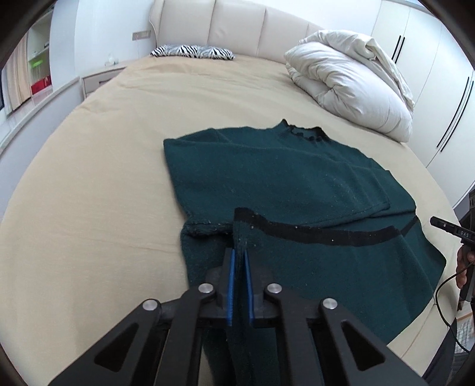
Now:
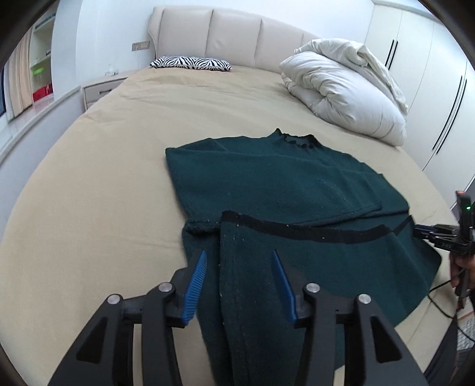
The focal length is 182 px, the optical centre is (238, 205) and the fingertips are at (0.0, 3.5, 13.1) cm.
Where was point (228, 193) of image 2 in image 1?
[231, 190]
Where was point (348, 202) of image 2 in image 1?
[357, 200]
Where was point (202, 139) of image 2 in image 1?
[204, 130]
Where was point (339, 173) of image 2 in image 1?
[348, 169]
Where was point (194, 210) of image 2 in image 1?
[193, 210]
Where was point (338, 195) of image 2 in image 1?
[348, 193]
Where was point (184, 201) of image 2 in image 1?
[183, 199]
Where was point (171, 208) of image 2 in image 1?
[169, 208]
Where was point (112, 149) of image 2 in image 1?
[107, 141]
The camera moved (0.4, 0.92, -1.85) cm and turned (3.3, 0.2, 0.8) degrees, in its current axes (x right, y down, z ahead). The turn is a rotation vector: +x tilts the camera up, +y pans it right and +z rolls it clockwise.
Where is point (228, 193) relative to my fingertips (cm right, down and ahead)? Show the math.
Match in image 1: (231, 190)
Lens distortion: small
Corrected for the turn = (231, 190) rotated by (-3.3, -0.2, -0.8) degrees = (230, 201)
Disparity in y = 201 - 193 = 8 px, too small to triangulate
Depth ~ 20.1 cm
Right of the camera = (x - centre x) * depth / focal length = (228 - 238) * 20.1 / 182 = -1.1 cm
Down from the camera = (y - centre y) * depth / focal length = (193 - 205) * 20.1 / 182 = -1.3 cm
From the fingertips = (right, down, depth) - fingertips = (-1.1, -1.3, 20.1) - (0.0, 3.5, 13.1) = (-1.1, -4.8, 7.0) cm
If I closed now, would that point be between the fingertips? no
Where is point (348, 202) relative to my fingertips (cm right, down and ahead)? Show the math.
Match in image 1: (357, 200)
Lens distortion: too large to triangulate
Depth ~ 24.4 cm
Right of the camera ~ 17.1 cm
Down from the camera ~ -0.5 cm
From the fingertips = (right, down, depth) - fingertips = (17.1, -0.5, 24.4) - (0.0, 3.5, 13.1) = (17.1, -4.0, 11.3) cm
If I closed now, would that point be between the fingertips? no
